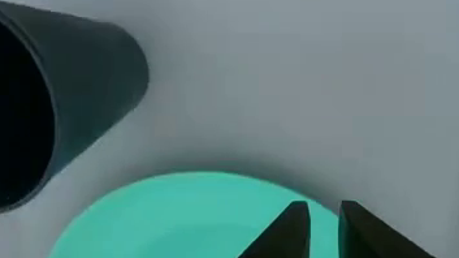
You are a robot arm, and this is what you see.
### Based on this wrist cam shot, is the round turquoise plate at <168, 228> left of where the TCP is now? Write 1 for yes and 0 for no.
1

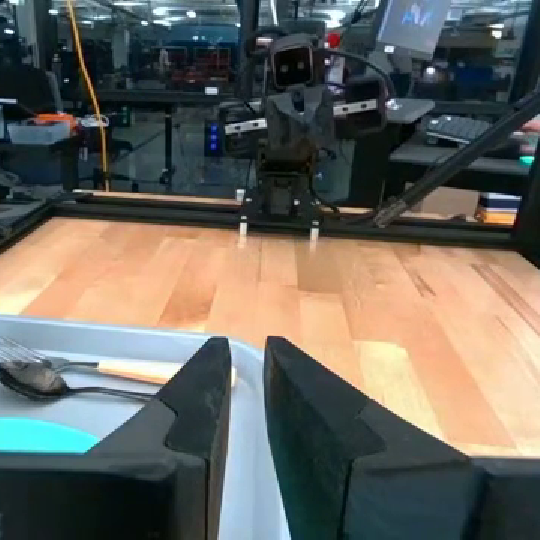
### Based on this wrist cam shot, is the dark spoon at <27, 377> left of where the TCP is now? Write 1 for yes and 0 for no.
1

